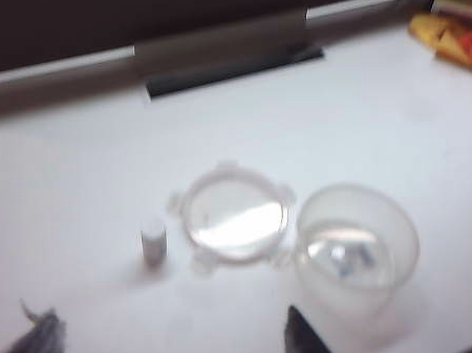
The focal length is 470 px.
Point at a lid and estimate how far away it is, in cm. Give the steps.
Location: (233, 212)
Opposite edges: (188, 191), (280, 239)
Size in pixels = √((280 − 188)² + (239 − 191)²) = 104 px
Real size ≈ 15.7 cm
Distance from the camera = focal length × real size ÷ size in pixels = 470 × 15.7 ÷ 104 = 71.0 cm
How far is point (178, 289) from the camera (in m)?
0.63
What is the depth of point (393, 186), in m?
0.76
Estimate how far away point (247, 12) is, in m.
0.96
